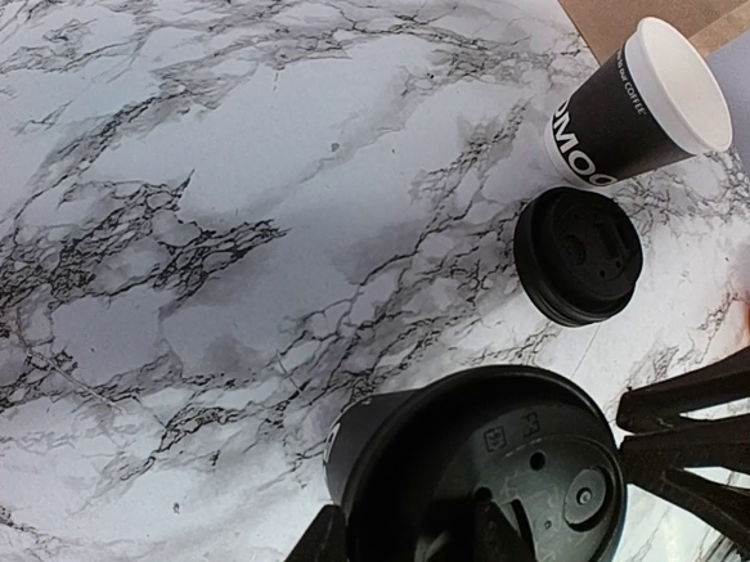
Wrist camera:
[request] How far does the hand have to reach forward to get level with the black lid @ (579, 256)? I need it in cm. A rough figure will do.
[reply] 17
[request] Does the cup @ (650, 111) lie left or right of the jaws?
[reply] right
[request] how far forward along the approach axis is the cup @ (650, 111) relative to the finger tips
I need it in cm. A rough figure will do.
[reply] 16
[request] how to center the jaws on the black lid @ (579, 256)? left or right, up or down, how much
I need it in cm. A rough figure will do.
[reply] 10 right, then 1 up
